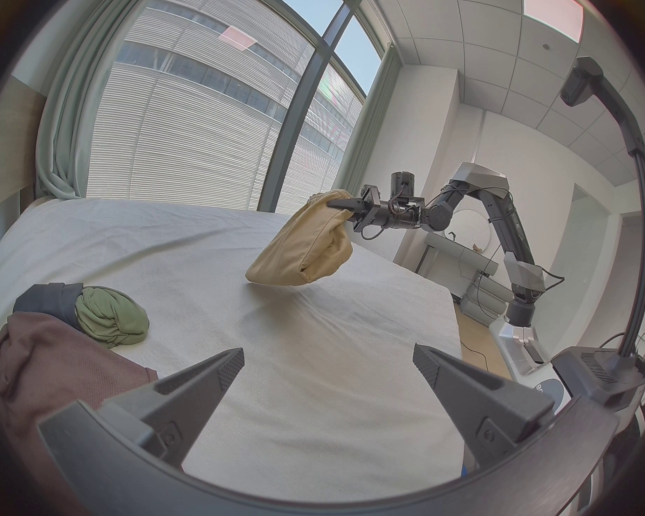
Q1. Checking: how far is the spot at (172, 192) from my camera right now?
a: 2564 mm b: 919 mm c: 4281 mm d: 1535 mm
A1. b

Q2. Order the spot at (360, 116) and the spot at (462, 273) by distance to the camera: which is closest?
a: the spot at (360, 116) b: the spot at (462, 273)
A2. a

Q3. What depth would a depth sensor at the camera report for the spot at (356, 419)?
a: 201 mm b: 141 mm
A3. a

